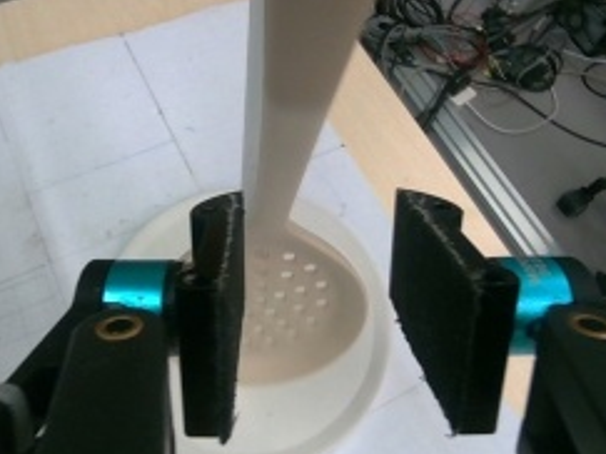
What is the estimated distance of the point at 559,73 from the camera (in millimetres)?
1474

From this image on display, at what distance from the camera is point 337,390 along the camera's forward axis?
376 millimetres

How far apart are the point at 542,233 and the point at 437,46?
536 millimetres

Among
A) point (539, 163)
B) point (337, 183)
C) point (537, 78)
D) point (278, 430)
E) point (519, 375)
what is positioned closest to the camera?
point (278, 430)

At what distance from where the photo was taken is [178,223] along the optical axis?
0.411 metres

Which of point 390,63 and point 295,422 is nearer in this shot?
point 295,422

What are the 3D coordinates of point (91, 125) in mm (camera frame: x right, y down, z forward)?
(-181, -86, 448)

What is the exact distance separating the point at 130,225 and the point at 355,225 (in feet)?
0.586

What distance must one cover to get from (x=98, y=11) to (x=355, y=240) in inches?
13.68

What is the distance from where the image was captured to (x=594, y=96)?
1.458m

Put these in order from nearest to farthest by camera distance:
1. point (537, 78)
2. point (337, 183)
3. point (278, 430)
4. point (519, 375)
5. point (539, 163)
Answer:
1. point (278, 430)
2. point (519, 375)
3. point (337, 183)
4. point (539, 163)
5. point (537, 78)

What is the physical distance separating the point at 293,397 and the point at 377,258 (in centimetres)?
13.0

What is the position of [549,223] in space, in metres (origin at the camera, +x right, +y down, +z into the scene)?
(0.558, -0.009, 1.272)

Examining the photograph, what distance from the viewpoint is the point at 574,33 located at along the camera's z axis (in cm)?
151.6

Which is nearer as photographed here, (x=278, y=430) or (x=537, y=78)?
(x=278, y=430)

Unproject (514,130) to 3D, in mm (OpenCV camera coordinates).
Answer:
(520, -238, 1372)

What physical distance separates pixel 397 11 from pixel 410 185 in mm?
1056

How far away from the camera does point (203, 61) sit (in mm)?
494

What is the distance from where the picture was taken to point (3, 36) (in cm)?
49.5

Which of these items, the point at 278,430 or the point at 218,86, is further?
the point at 218,86

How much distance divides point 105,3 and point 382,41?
983mm

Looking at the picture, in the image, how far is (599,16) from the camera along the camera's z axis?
56.32 inches

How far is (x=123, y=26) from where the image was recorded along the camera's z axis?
1.703 ft
